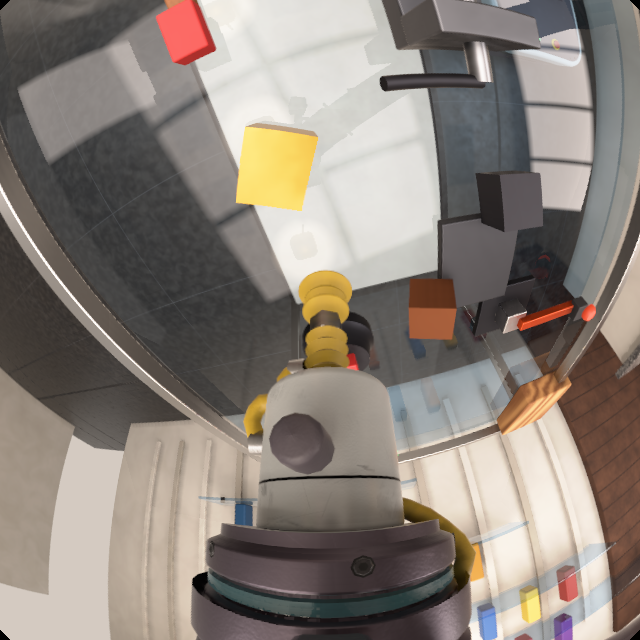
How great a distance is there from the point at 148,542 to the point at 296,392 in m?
2.940

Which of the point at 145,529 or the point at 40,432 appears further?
the point at 40,432

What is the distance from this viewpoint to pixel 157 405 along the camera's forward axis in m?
2.187

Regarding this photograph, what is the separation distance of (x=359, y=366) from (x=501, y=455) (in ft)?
6.335

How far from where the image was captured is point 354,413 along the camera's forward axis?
6.3cm

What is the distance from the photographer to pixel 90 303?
0.233 meters

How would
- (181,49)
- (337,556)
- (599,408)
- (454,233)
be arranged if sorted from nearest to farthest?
1. (337,556)
2. (181,49)
3. (454,233)
4. (599,408)

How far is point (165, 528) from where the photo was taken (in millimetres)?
1603

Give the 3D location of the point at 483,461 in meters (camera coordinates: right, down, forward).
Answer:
(1.163, 1.006, 1.478)

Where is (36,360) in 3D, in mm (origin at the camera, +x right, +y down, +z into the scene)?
(-2945, 421, 1642)

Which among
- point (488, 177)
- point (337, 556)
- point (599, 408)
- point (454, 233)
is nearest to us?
point (337, 556)

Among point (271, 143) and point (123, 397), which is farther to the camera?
point (123, 397)

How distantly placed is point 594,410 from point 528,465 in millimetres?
781

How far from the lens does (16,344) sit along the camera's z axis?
4.782 feet

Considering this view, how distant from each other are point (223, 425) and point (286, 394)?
0.463m

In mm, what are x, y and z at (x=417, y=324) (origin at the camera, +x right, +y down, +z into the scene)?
(101, 5, 267)

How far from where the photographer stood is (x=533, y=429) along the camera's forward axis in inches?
57.90

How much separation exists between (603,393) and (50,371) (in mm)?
5265

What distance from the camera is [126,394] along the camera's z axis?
6.710ft

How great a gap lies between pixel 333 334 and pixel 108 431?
14.492 ft

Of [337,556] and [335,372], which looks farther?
[335,372]

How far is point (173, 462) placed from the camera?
82.10 inches

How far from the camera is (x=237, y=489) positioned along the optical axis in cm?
177.8
